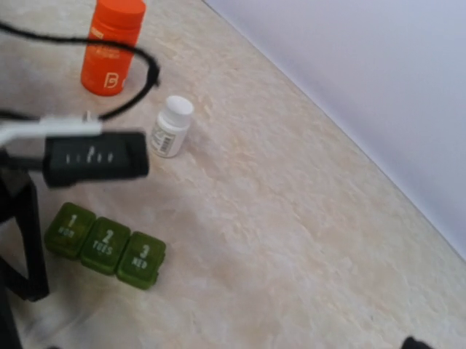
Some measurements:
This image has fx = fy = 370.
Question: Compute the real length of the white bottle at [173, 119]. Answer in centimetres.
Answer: 6.5

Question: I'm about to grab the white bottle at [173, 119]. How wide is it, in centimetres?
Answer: 3.2

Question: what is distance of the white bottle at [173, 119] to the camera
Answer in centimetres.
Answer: 34.9

